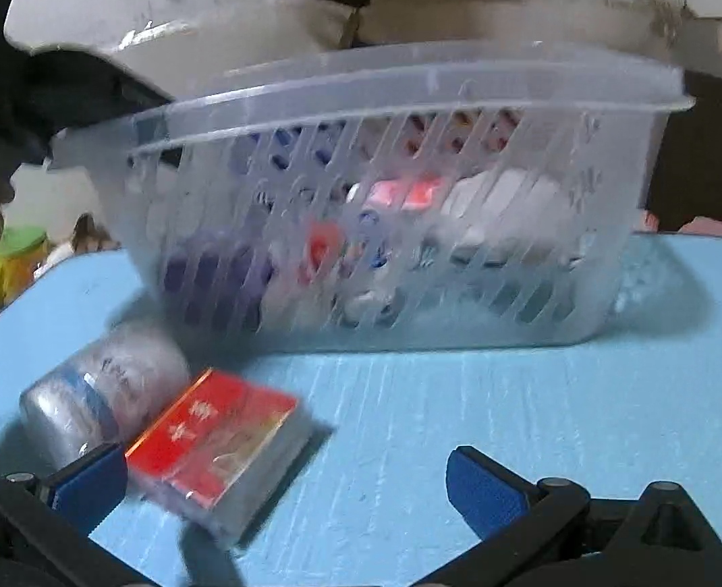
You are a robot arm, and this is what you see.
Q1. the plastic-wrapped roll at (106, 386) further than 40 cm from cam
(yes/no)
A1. No

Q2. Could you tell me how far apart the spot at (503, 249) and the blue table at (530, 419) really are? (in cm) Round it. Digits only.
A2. 7

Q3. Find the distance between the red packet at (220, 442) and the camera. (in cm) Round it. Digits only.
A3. 17

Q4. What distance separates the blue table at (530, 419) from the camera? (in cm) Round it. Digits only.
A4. 19

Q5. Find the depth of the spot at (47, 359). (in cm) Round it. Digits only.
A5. 27

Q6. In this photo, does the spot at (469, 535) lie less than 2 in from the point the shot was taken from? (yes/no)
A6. No

